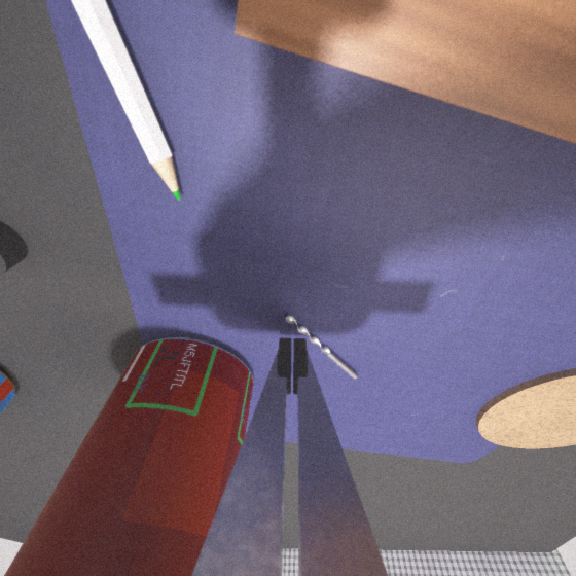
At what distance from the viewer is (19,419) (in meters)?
0.23

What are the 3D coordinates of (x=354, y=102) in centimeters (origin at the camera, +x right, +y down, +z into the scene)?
(2.0, -5.5, 8.2)

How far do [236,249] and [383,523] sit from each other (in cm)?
47.1

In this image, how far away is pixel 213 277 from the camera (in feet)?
0.41

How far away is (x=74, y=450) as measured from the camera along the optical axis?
27.3 centimetres

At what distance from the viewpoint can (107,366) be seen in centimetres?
17.7

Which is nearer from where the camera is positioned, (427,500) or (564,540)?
(427,500)

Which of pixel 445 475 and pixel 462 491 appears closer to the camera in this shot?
pixel 445 475

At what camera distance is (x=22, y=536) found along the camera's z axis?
2.080 feet

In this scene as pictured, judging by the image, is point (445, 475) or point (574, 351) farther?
point (445, 475)

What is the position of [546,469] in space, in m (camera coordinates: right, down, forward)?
(0.228, 0.160, 0.245)

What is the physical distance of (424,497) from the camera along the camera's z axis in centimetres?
31.1

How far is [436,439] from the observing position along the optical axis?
21.8 cm

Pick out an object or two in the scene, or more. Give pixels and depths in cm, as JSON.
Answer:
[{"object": "coaster", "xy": [533, 414], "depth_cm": 17.9}, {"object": "can", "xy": [147, 468], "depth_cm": 10.2}]

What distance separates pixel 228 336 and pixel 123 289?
56 millimetres

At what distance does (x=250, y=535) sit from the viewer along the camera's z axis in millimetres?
64

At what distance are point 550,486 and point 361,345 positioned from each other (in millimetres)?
294

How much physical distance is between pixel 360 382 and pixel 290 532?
454 millimetres
